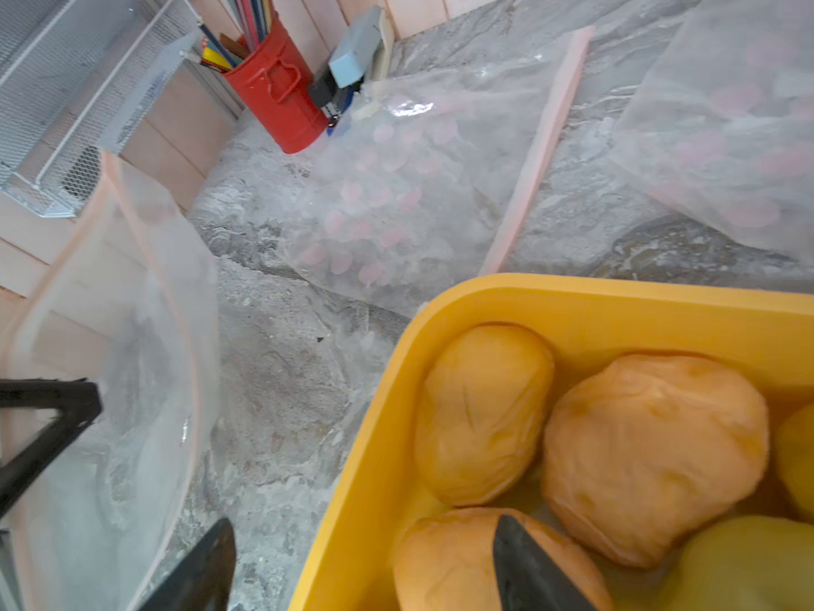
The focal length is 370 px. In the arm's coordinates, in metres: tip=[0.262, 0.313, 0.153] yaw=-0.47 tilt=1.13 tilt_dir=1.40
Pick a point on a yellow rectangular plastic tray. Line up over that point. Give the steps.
Yellow rectangular plastic tray: at (811, 347)
Going straight down, the gripper lands at: (470, 559)
Gap right in the image ≈ 0.129 m
Gap up in the image ≈ 0.058 m
Image right, in the arm's axes = (cos(yaw), sin(yaw)) = (cos(-0.47), sin(-0.47)) = (0.892, -0.453)
Image up, in the arm's axes = (-sin(yaw), cos(yaw)) = (0.453, 0.892)
Move = gap right × image right + gap up × image up = 0.129 × (0.892, -0.453) + 0.058 × (0.453, 0.892) = (0.141, -0.007) m
Goal = tip + move = (0.262, 0.313) + (0.141, -0.007) = (0.403, 0.306) m
Distance to move = √(0.141² + (-0.007)²) = 0.141 m
Lined up already (within 0.02 m)? 0.141 ≥ 0.02, so no
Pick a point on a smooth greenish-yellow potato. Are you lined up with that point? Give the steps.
Smooth greenish-yellow potato: at (774, 592)
Going straight down, the gripper lands at: (470, 559)
Gap right in the image ≈ 0.090 m
Gap up in the image ≈ -0.009 m
Image right, in the arm's axes = (cos(yaw), sin(yaw)) = (cos(-0.47), sin(-0.47)) = (0.892, -0.453)
Image up, in the arm's axes = (-sin(yaw), cos(yaw)) = (0.453, 0.892)
Move = gap right × image right + gap up × image up = 0.090 × (0.892, -0.453) + (-0.009) × (0.453, 0.892) = (0.076, -0.049) m
Goal = tip + move = (0.262, 0.313) + (0.076, -0.049) = (0.338, 0.264) m
Distance to move = √(0.076² + (-0.049)²) = 0.090 m
Lined up (within 0.02 m)? 0.090 ≥ 0.02, so no
